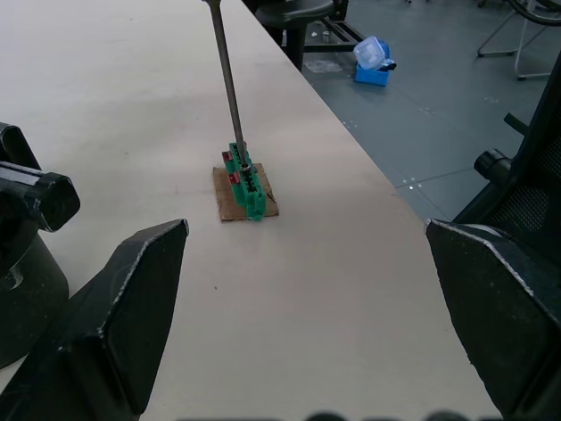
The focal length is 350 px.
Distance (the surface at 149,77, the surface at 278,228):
7.4 in
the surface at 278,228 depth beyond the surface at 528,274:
3.9 in
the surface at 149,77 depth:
10.7 in
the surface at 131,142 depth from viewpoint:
8.3 in
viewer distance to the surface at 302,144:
8.5 in
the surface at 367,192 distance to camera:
7.4 in
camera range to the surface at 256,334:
5.0 in
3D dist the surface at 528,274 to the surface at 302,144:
6.4 in
